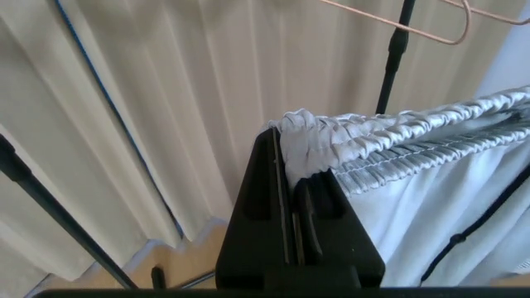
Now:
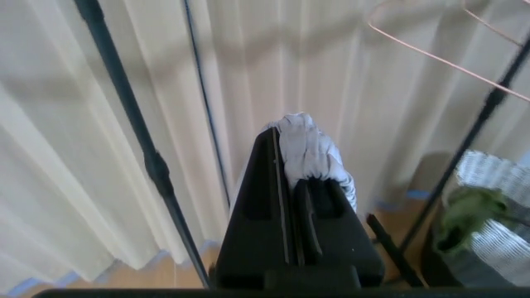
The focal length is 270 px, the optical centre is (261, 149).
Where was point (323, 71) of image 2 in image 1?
[231, 40]
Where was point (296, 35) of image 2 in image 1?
[192, 0]
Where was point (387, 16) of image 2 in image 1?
out of view
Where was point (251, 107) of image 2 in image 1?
[162, 86]
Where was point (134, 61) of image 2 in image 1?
out of view
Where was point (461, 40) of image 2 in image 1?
out of view
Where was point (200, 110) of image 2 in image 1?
[96, 90]
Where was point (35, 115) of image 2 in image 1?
out of view
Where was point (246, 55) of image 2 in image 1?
[140, 27]
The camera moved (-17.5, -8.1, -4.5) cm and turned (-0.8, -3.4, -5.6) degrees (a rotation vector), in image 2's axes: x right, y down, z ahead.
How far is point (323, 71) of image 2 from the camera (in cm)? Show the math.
Match in image 1: (231, 40)
Lens distortion: small
Corrected for the turn = (231, 40) rotated by (0.8, 3.4, 5.6) degrees = (258, 34)
Disparity in x = 258 - 323 = -65 px
Pixels from centre = 258 - 261 = -3 px
Depth = (focal length × move right - pixels from centre × move ahead) / disparity = (270 × (-17.5) - (-3) × (-4.5)) / (-65) = (-4725 - 13.5) / (-65) = -4738.5 / (-65) = 72.9 cm
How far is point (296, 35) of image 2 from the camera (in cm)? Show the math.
Match in image 1: (192, 0)
Lens distortion: small
Corrected for the turn = (192, 0) rotated by (0.8, 3.4, 5.6) degrees = (223, -8)
Disparity in x = 223 - 296 = -73 px
Pixels from centre = 223 - 261 = -38 px
Depth = (focal length × move right - pixels from centre × move ahead) / disparity = (270 × (-17.5) - (-38) × (-4.5)) / (-73) = (-4725 - 171) / (-73) = -4896 / (-73) = 67.1 cm
